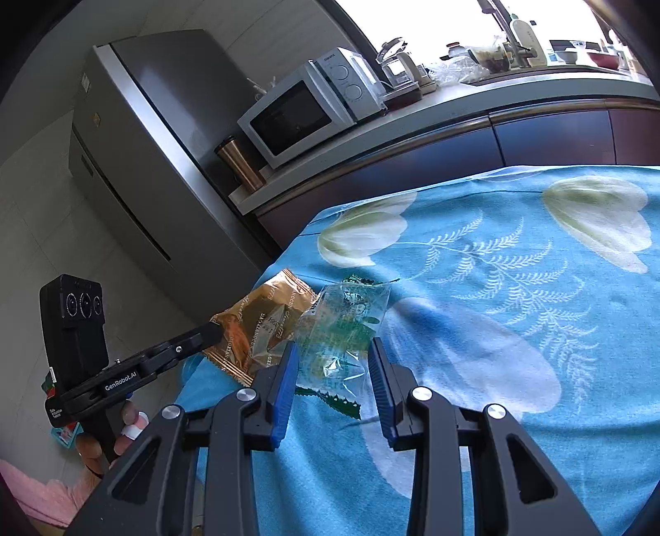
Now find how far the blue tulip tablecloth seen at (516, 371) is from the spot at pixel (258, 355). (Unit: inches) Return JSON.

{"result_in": 7.2}

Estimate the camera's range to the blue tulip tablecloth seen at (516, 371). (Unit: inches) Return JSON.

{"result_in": 4.5}

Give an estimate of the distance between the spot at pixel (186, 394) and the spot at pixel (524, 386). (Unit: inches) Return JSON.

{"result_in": 14.7}

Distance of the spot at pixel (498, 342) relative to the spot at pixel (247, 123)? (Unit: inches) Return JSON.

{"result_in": 36.5}

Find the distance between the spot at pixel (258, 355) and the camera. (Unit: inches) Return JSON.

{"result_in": 7.5}

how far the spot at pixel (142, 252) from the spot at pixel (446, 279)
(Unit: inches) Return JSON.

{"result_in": 54.2}

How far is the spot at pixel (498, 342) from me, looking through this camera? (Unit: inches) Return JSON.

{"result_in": 5.2}

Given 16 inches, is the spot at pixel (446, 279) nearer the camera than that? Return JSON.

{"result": true}

